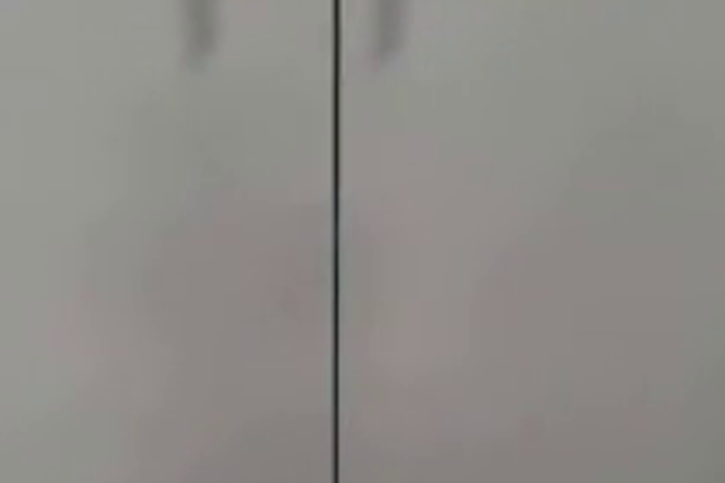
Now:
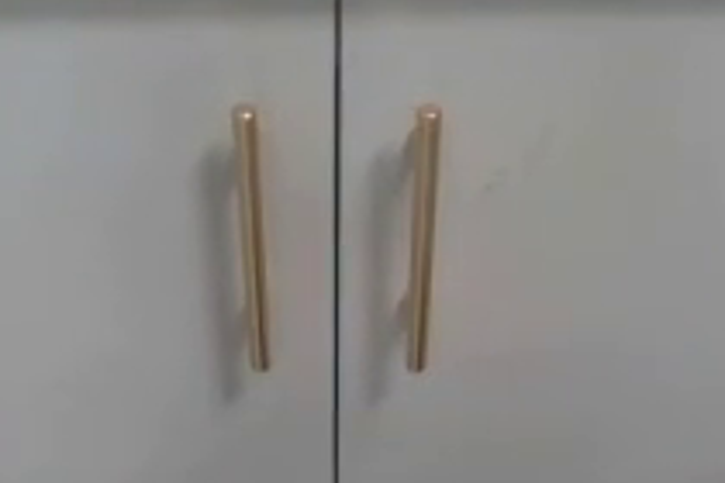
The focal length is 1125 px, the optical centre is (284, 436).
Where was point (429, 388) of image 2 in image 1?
[454, 29]
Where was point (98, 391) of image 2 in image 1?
[34, 35]
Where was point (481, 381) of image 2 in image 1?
[520, 19]
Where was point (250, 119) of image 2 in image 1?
out of view
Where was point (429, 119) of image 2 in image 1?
out of view
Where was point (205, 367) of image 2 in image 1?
out of view
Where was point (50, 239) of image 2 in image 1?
out of view
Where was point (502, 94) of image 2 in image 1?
out of view
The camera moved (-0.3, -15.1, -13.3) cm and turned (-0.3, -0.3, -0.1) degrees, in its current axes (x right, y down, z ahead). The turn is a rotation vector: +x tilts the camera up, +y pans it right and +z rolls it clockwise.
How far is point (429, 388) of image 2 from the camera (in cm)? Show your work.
In image 1: (454, 29)
Lens distortion: small
With the camera's turn undone = (454, 29) rotated by (0.3, 0.3, 0.1) degrees = (461, 22)
Shift in y = 22 − 388 = -366 px
Pixels from centre = 22 − 436 = -414 px
Depth = (focal length × move down − pixels from centre × move ahead) / shift = (1125 × (-15.1) − (-414) × (-13.3)) / (-366) = (-16987.5 − 5506.2) / (-366) = -22493.7 / (-366) = 61.5 cm
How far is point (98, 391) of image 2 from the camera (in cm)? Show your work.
In image 1: (34, 35)
Lens distortion: small
With the camera's turn undone = (34, 35) rotated by (0.3, 0.3, 0.1) degrees = (40, 28)
Shift in y = 28 − 391 = -363 px
Pixels from centre = 28 − 436 = -408 px
Depth = (focal length × move down − pixels from centre × move ahead) / shift = (1125 × (-15.1) − (-408) × (-13.3)) / (-363) = (-16987.5 − 5426.4) / (-363) = -22413.9 / (-363) = 61.7 cm
